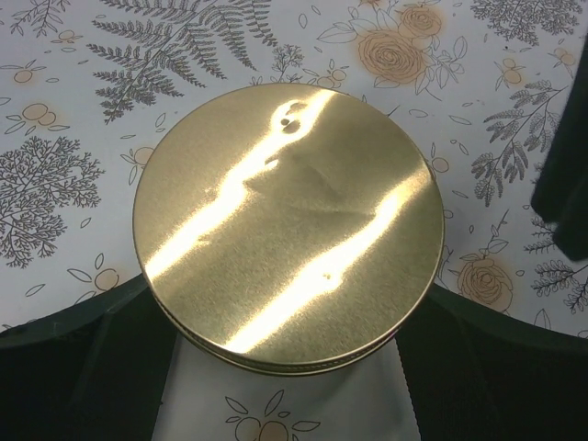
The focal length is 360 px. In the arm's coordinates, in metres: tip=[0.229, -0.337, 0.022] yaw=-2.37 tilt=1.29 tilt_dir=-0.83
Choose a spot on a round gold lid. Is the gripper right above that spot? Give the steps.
Round gold lid: at (288, 213)
Going straight down, the gripper lands at: (283, 267)
Offset right in the image ≈ -0.007 m
Offset up in the image ≈ -0.004 m
Image right, in the arm's axes = (cos(yaw), sin(yaw)) = (cos(-2.37), sin(-2.37)) = (-0.717, -0.697)
Image up, in the arm's axes = (-sin(yaw), cos(yaw)) = (0.697, -0.717)
Move = offset right × image right + offset up × image up = -0.007 × (-0.717, -0.697) + (-0.004) × (0.697, -0.717) = (0.002, 0.008) m
New position = tip + move = (0.229, -0.337) + (0.002, 0.008) = (0.231, -0.329) m
Length of the move = √(0.002² + 0.008²) = 0.008 m
Lined up (within 0.02 m)? 0.008 < 0.02, so yes
